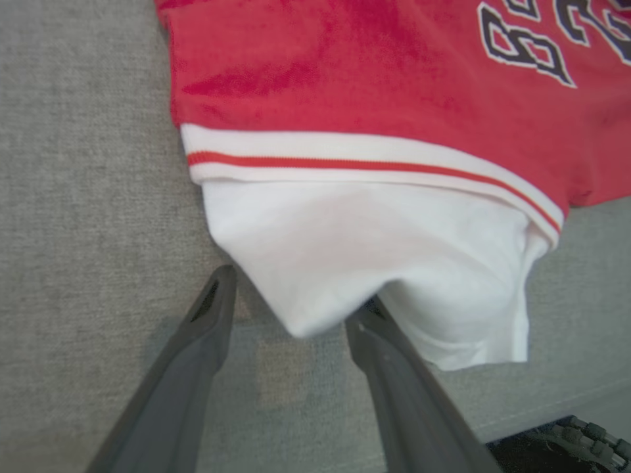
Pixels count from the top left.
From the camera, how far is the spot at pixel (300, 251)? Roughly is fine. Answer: About 90 millimeters
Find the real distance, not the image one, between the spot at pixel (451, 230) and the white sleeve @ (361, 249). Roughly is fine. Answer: About 41 millimeters
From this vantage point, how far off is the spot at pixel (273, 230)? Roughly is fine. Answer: About 101 millimeters
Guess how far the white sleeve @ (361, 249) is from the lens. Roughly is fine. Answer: About 87 millimeters
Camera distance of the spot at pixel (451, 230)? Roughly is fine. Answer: About 111 millimeters
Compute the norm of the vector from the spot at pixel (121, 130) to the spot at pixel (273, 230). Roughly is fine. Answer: About 58 millimeters
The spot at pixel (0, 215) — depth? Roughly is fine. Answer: About 85 millimeters
